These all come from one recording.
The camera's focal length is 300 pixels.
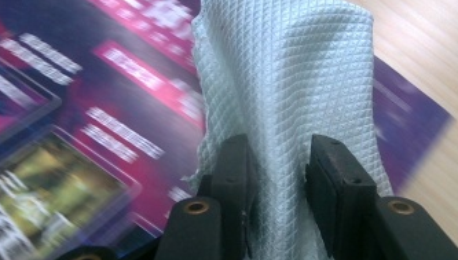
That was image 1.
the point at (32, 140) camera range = 11.4 centimetres
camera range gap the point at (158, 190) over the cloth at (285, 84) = 2.2 centimetres
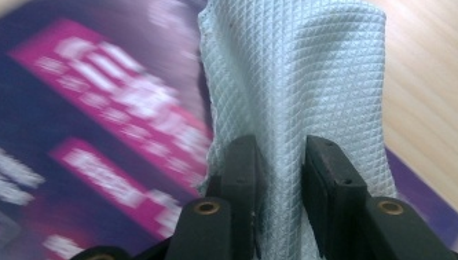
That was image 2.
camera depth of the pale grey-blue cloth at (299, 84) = 8.5 centimetres
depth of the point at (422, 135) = 13.9 centimetres
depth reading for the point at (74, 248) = 10.7 centimetres
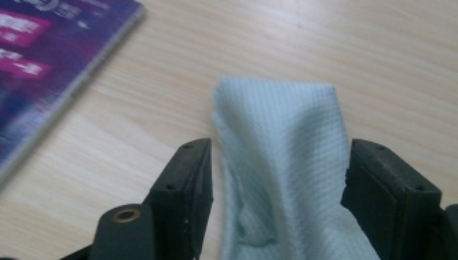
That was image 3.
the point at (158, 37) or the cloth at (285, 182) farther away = the point at (158, 37)
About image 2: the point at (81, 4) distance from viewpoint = 14.0 centimetres
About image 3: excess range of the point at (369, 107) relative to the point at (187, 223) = 11.8 centimetres
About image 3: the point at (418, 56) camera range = 21.4 centimetres
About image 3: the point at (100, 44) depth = 18.8 centimetres
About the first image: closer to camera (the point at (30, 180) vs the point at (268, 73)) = the point at (268, 73)
